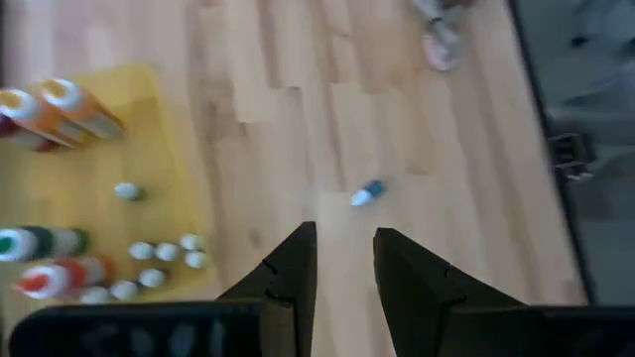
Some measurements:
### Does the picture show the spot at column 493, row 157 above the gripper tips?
Yes.

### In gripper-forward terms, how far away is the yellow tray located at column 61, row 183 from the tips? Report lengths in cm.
25.8 cm along the approach axis.

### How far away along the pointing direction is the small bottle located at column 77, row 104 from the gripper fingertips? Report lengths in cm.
Close to 22.6 cm.

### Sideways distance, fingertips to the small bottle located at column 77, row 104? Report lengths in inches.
Just about 9.9 in left.

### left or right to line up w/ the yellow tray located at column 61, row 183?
I'm going with left.

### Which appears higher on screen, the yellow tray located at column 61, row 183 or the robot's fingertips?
In the photo, the yellow tray located at column 61, row 183 appears higher than the robot's fingertips.

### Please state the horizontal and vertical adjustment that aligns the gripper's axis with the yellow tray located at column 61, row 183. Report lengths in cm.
It's 32.1 cm left and 7.7 cm down.

